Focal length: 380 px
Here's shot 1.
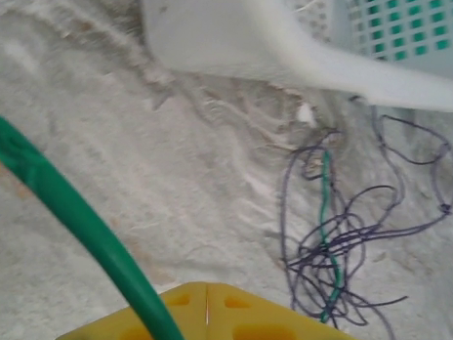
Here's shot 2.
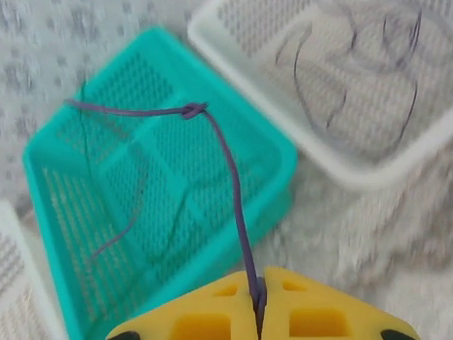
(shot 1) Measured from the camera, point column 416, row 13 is 29.3 centimetres away.
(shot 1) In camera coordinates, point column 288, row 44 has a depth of 10.5 centimetres.
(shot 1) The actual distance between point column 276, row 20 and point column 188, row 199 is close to 12.4 centimetres.
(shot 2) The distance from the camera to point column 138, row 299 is 42.7 centimetres.
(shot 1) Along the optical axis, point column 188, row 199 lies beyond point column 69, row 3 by 3.5 centimetres.
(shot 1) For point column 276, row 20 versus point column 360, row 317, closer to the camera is point column 276, row 20.
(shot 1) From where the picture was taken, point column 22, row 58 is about 15.4 centimetres away.
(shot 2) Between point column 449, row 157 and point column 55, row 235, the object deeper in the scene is point column 55, row 235.
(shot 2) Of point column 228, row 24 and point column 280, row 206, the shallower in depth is point column 280, row 206.
